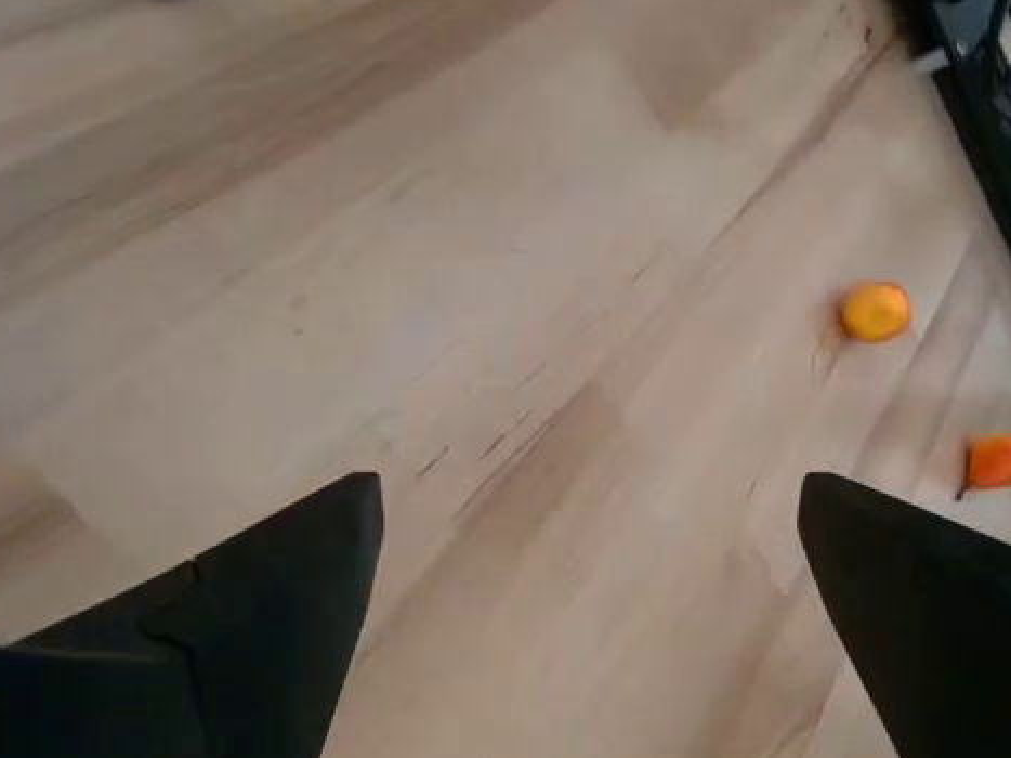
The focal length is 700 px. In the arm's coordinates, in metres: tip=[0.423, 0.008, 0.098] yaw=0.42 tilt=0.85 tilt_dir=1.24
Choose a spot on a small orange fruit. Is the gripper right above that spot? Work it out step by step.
Small orange fruit: pixel (877, 306)
Where the gripper would land: (340, 529)
Gap right in the picture ≈ 0.246 m
Gap up in the picture ≈ 0.107 m
Picture right, in the arm's axes = (cos(yaw), sin(yaw)) = (cos(0.42), sin(0.42)) = (0.913, 0.408)
Picture up, in the arm's axes = (-sin(yaw), cos(yaw)) = (-0.408, 0.913)
Move = gap right * picture right + gap up * picture up = 0.246 * (0.913, 0.408) + 0.107 * (-0.408, 0.913) = (0.181, 0.198) m
Goal = tip + move = (0.423, 0.008) + (0.181, 0.198) = (0.604, 0.206) m
Length of the move = sqrt(0.181^2 + 0.198^2) = 0.268 m
Lined up (within 0.02 m)? 0.268 >= 0.02, so no
